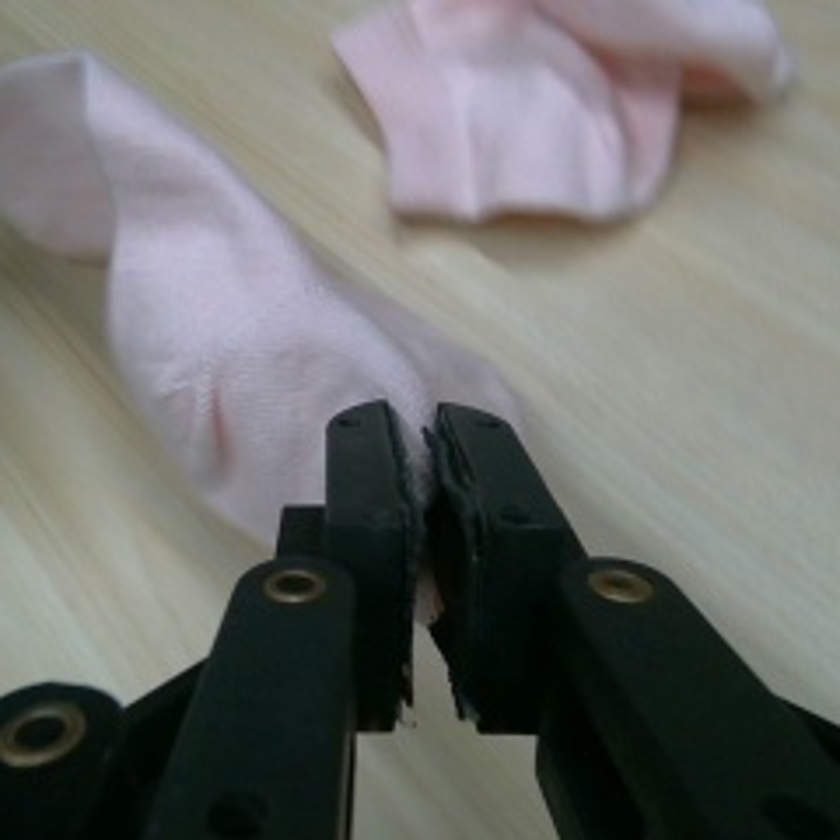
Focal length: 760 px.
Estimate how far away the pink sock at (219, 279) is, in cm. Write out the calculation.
Real size ≈ 3.6 cm
Edge pixels: (129, 394), (272, 213)
Apparent size = √((272 - 129)² + (394 - 213)²) = 231 px
Distance = focal length × real size / apparent size = 760 × 3.6 / 231 = 11.8 cm
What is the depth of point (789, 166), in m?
0.169
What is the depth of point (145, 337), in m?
0.110
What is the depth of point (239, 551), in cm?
15.8
